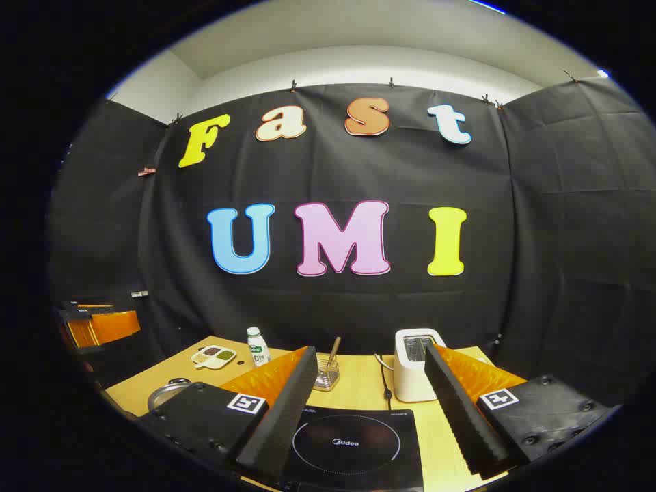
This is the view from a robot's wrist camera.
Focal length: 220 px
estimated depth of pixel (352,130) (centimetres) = 88.0
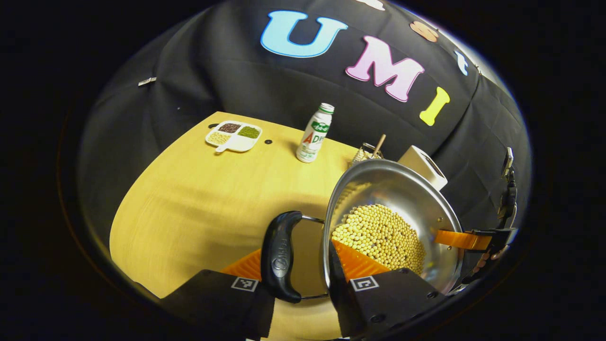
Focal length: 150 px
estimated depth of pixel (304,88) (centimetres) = 56.8
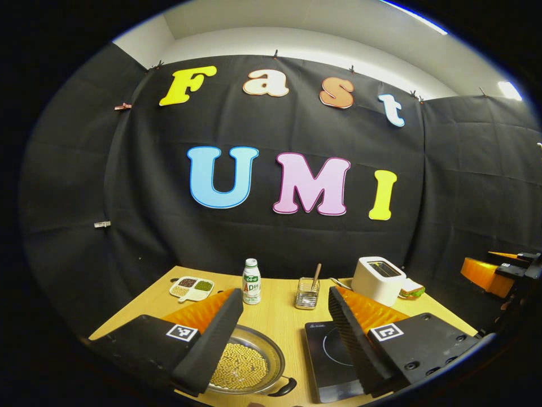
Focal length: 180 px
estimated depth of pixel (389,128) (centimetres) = 77.2
